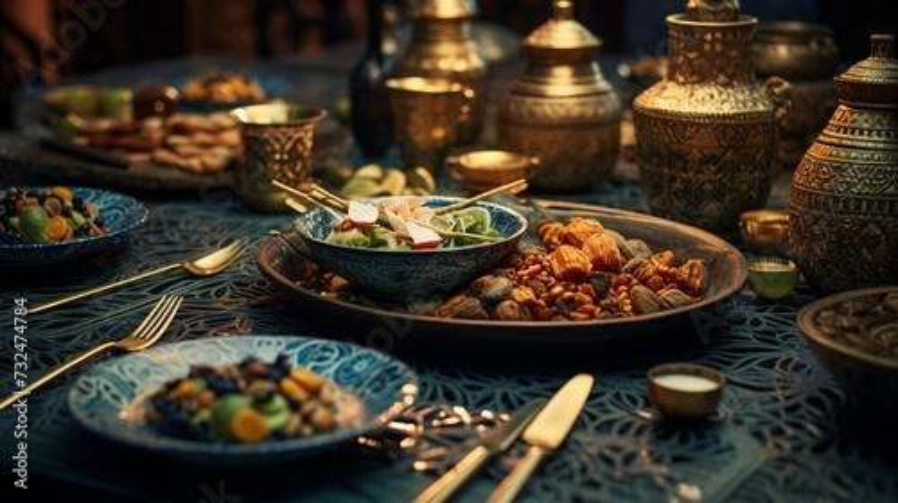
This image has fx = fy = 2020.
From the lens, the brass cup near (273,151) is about 1.85m away.
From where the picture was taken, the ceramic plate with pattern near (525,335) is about 1.41m away.
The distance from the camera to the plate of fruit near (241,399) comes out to 1.26m.
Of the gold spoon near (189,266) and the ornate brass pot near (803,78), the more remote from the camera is the ornate brass pot.
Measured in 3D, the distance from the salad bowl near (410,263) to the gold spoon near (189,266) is 0.25m.
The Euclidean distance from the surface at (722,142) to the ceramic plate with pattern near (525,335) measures 0.39m.
